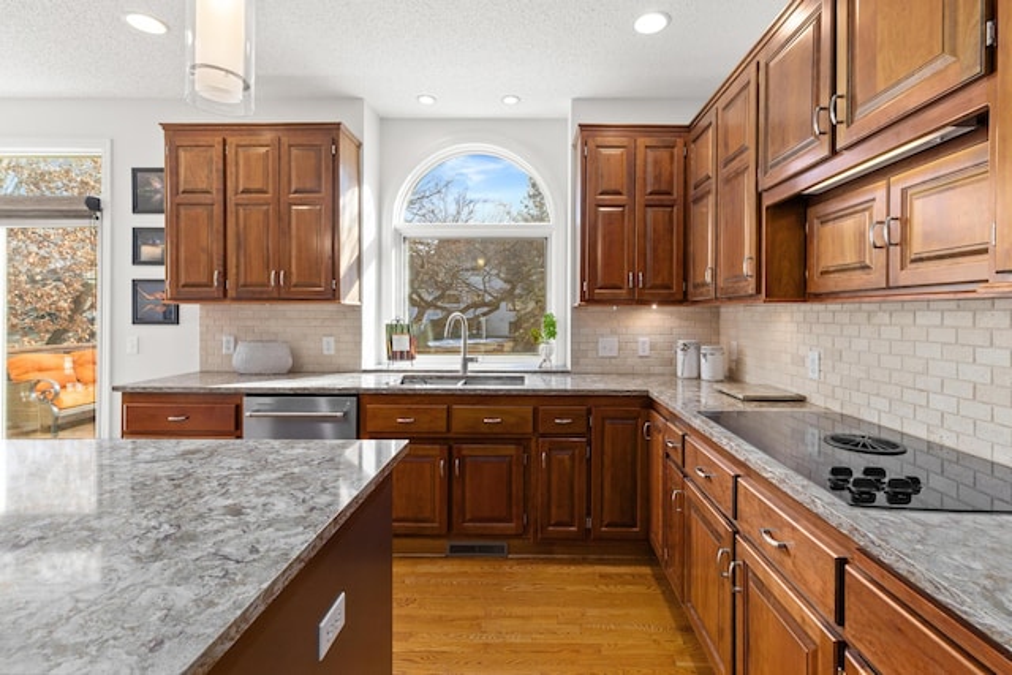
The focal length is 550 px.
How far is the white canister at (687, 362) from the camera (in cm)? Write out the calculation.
Edge pixels: (688, 339), (687, 379)
Real size ≈ 24.1 cm
Apparent size = √((688 - 687)² + (379 - 339)²) = 40 px
Distance = focal length · real size / apparent size = 550 · 24.1 / 40 = 331.4 cm
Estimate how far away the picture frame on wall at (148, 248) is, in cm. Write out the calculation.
Edge pixels: (148, 227), (148, 265)
Real size ≈ 25.6 cm
Apparent size = 265 - 227 = 38 px
Distance = focal length · real size / apparent size = 550 · 25.6 / 38 = 370.5 cm
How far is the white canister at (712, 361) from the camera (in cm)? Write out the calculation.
Edge pixels: (712, 345), (712, 382)
Real size ≈ 22.0 cm
Apparent size = 382 - 345 = 37 px
Distance = focal length · real size / apparent size = 550 · 22.0 / 37 = 327.0 cm
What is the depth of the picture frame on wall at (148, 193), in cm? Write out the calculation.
Edge pixels: (148, 167), (148, 214)
Real size ≈ 31.2 cm
Apparent size = 214 - 167 = 47 px
Distance = focal length · real size / apparent size = 550 · 31.2 / 47 = 365.1 cm
